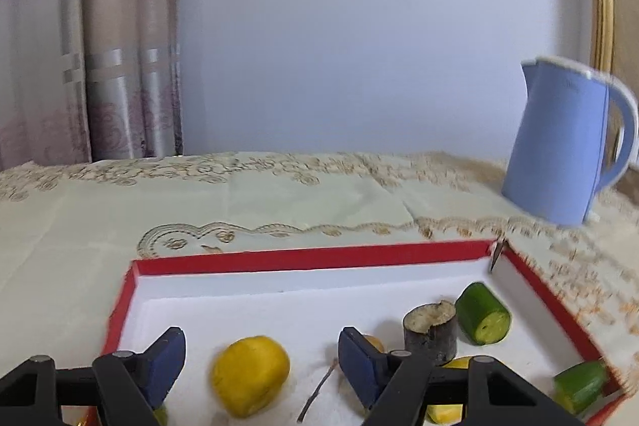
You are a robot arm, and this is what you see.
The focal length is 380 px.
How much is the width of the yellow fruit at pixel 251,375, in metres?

0.046 m

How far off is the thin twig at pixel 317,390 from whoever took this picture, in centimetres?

21.1 cm

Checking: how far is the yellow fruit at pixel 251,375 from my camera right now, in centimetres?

19.3 cm

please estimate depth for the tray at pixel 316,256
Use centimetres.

28.4 cm

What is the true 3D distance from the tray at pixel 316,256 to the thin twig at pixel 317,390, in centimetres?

10.7 cm

